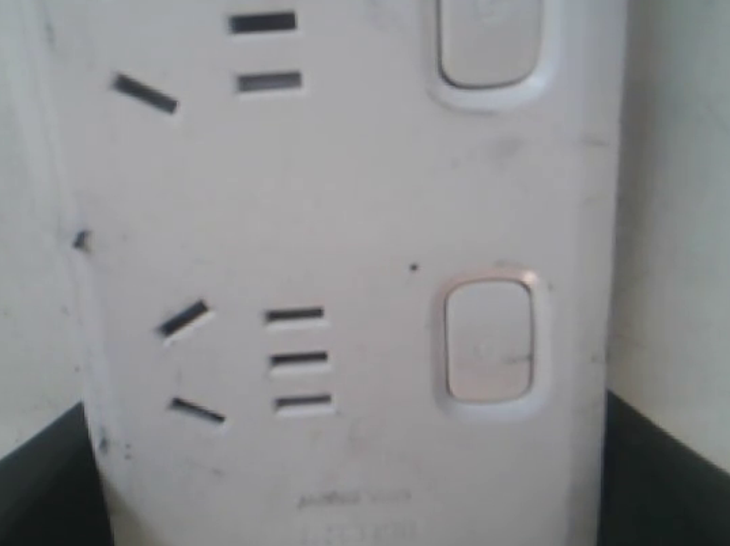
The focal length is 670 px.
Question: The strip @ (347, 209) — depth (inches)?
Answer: 2.8 in

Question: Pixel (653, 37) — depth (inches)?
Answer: 4.0 in

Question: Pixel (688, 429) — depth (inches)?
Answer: 4.8 in

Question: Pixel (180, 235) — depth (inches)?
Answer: 2.8 in

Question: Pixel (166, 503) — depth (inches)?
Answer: 3.3 in

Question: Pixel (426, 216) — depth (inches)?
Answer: 2.8 in

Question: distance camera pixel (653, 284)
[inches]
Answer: 4.4 in

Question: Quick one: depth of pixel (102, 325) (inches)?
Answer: 2.9 in

